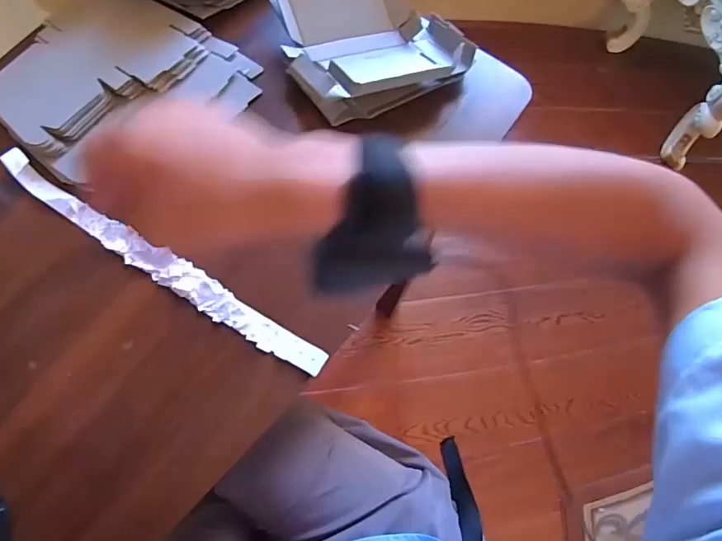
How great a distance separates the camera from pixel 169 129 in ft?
0.78

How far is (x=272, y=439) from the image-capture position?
483 millimetres

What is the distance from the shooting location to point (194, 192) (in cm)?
24.7

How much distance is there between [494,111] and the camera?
531mm

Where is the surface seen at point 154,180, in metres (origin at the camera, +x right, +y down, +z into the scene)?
(-0.106, -0.047, 0.244)

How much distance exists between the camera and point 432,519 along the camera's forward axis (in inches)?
18.38

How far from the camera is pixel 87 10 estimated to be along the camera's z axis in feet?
1.71

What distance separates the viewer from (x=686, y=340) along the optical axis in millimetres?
209

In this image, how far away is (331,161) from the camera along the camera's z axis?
252mm

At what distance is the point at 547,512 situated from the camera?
1.11 m

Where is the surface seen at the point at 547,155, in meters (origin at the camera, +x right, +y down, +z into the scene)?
(0.097, -0.057, 0.243)

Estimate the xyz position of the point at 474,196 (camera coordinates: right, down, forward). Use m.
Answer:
(0.055, -0.035, 0.239)
